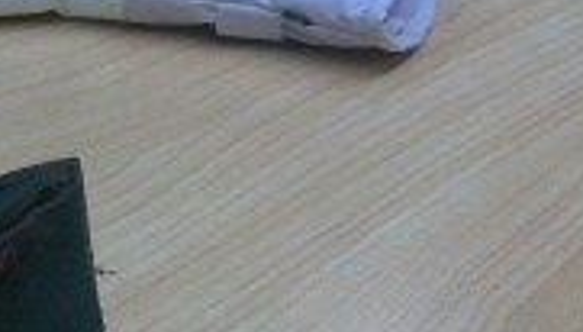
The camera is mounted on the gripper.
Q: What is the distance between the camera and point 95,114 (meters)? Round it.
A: 0.25
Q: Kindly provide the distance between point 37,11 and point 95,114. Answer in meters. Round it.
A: 0.08
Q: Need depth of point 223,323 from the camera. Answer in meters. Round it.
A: 0.17
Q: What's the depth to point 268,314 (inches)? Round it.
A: 7
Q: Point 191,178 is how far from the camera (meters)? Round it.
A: 0.22
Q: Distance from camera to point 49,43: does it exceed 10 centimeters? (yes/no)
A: Yes
